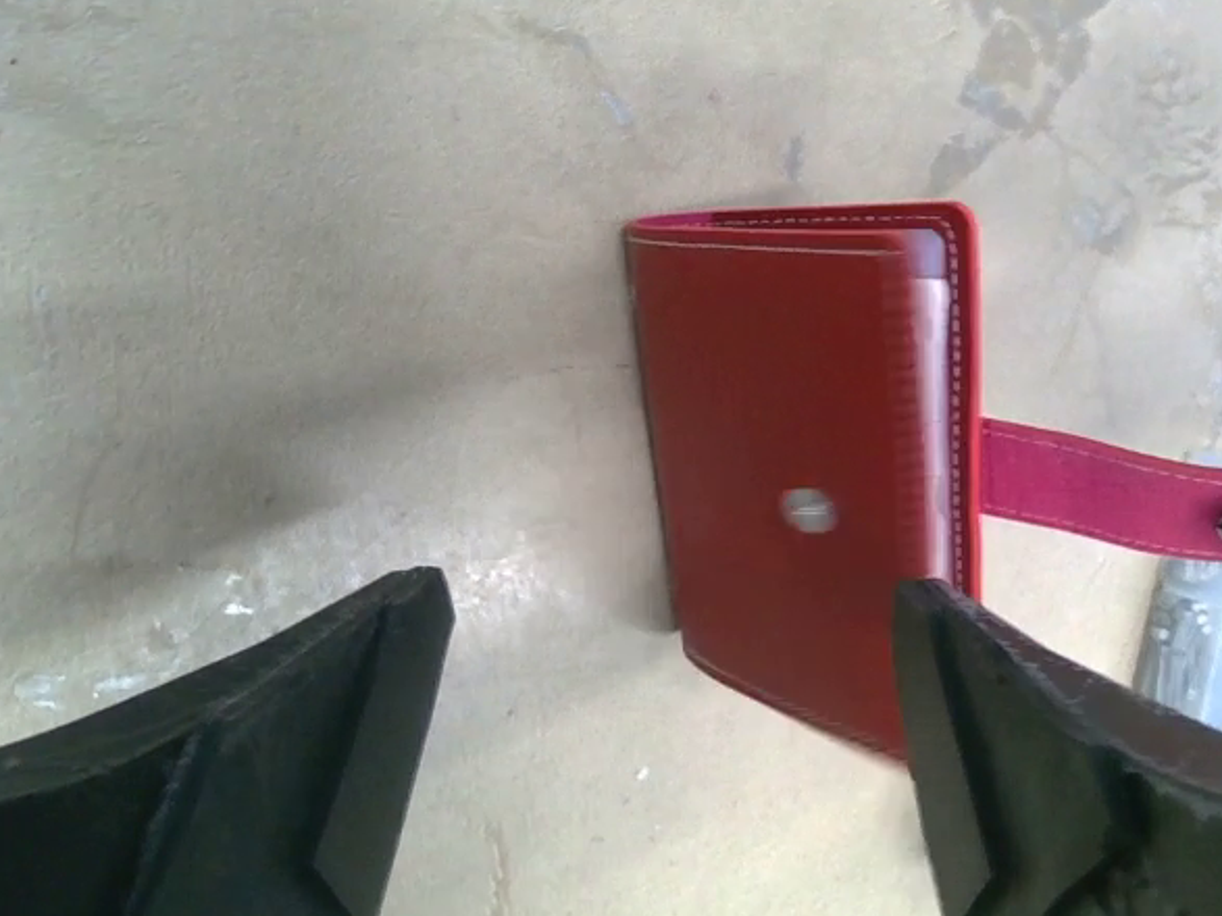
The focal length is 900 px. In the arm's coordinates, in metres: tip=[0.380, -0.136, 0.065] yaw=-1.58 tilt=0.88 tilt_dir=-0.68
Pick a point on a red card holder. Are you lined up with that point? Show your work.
Red card holder: at (831, 459)
Going straight down, the gripper lands at: (513, 518)
Offset right in the image ≈ 0.040 m
Offset up in the image ≈ 0.018 m
Image right, in the arm's axes = (cos(yaw), sin(yaw)) = (cos(-1.58), sin(-1.58)) = (-0.009, -1.000)
Image up, in the arm's axes = (-sin(yaw), cos(yaw)) = (1.000, -0.009)
Move = offset right · image right + offset up · image up = 0.040 · (-0.009, -1.000) + 0.018 · (1.000, -0.009) = (0.018, -0.040) m
New position = tip + move = (0.380, -0.136) + (0.018, -0.040) = (0.398, -0.176) m
Distance to move = √(0.018² + (-0.040)²) = 0.044 m
Lined up (within 0.02 m)? 0.044 ≥ 0.02, so no
